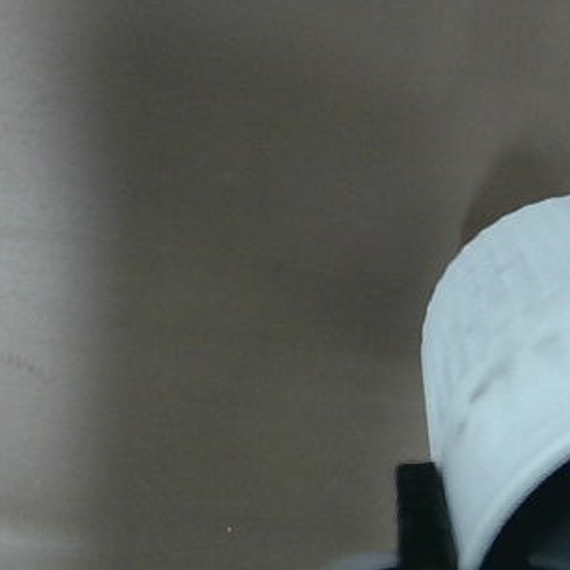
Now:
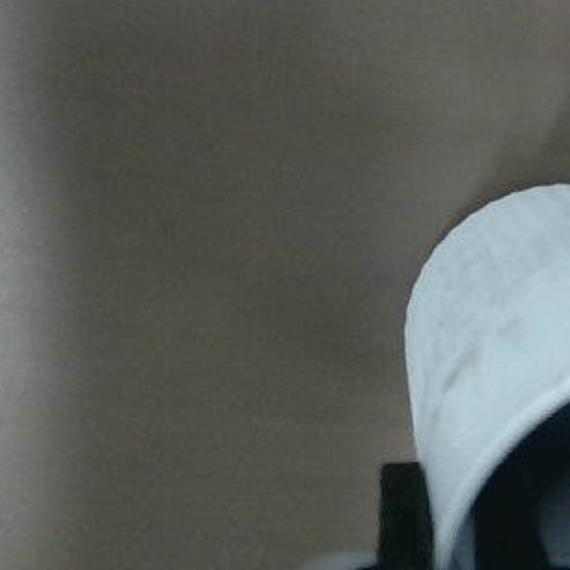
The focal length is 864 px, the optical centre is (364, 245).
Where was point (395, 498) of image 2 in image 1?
on the gripper
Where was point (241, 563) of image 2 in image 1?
[313, 496]
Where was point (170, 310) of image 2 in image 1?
[260, 249]
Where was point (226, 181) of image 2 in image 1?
[319, 127]
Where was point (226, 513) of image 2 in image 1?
[301, 447]
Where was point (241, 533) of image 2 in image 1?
[314, 467]
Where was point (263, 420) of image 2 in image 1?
[342, 357]
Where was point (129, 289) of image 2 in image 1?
[223, 228]
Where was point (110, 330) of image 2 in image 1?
[203, 267]
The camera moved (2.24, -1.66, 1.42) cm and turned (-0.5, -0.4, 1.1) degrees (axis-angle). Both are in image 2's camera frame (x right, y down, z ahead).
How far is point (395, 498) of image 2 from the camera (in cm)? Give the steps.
In image 1: it moves with the camera, so can't triangulate
Depth ≈ 14.6 cm
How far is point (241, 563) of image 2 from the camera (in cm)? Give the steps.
In image 1: (313, 496)
Lens distortion: small
With the camera's turn undone = (313, 496) rotated by (0.5, 0.4, -1.1) degrees = (324, 489)
Parallax in x = 324 − 241 = 83 px
Pixels from centre = 324 − 364 = -40 px
Depth = (focal length × move right − pixels from centre × move ahead) / parallax = (864 × 2.24 − (-40) × 1.42) / 83 = (1935.36 − (-56.8)) / 83 = 1992.16 / 83 = 24.0 cm
